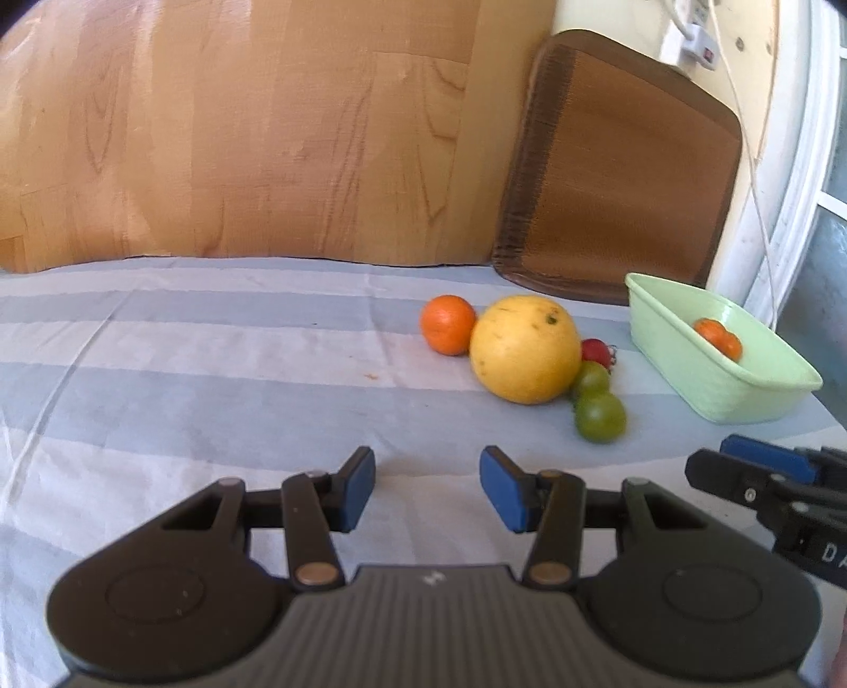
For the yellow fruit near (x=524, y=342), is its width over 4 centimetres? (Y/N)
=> Y
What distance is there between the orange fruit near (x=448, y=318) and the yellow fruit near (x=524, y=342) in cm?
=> 5.9 centimetres
